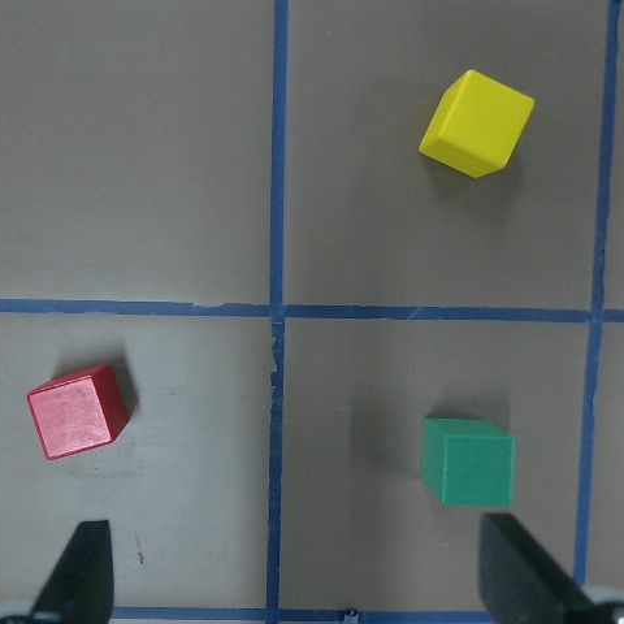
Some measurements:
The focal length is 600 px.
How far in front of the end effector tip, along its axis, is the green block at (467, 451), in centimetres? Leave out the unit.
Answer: 25.0
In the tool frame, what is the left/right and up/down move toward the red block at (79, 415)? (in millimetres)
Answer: left by 126; down by 39
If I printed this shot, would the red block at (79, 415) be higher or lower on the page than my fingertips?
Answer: higher
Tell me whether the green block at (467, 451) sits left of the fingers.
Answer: nope
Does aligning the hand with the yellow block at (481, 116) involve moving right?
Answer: yep
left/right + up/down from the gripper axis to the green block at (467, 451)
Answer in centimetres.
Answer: right by 13.9; down by 6.6
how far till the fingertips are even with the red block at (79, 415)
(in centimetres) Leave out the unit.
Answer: 24.5
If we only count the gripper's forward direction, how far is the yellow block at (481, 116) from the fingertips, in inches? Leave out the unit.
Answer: 10.2
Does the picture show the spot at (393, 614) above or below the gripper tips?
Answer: below
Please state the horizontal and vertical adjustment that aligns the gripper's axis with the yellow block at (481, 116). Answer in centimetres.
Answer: right by 14.3; up by 16.0
